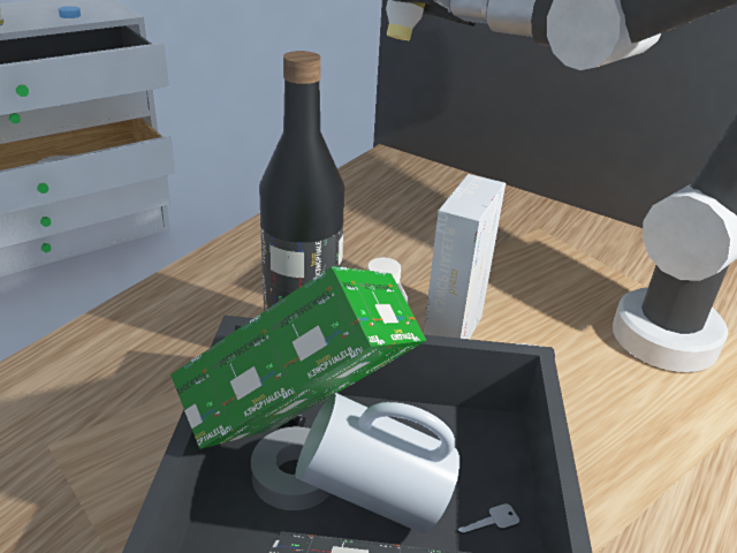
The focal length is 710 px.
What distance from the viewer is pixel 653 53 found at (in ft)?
2.86

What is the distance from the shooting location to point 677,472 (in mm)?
620

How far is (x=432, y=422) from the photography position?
0.50 m

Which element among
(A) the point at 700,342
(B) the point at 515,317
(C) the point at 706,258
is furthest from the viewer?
(B) the point at 515,317

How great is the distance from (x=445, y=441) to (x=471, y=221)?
21.5 centimetres

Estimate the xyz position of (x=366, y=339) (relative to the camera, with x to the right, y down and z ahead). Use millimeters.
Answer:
(-1, 40, 447)

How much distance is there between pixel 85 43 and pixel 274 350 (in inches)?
68.92

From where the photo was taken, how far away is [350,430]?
0.51 metres

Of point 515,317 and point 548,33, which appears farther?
point 515,317

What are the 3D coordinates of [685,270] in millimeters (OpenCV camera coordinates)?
(303, -6, 675)

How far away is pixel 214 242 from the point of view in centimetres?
89.2

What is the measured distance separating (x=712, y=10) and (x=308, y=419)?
1.697 feet

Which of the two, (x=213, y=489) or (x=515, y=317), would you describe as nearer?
(x=213, y=489)

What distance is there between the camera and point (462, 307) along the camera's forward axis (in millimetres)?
687

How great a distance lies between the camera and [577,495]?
0.50 metres

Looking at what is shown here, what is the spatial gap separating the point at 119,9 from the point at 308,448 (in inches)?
69.28

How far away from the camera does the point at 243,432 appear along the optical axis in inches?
20.67

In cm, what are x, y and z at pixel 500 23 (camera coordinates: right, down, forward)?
(14.7, -28.2, 78.9)

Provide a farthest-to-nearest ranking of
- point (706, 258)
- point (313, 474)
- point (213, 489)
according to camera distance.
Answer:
point (706, 258) → point (213, 489) → point (313, 474)

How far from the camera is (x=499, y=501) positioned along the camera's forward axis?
58.0 cm

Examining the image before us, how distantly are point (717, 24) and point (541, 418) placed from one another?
0.54 meters

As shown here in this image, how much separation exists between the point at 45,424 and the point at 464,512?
1.227 feet
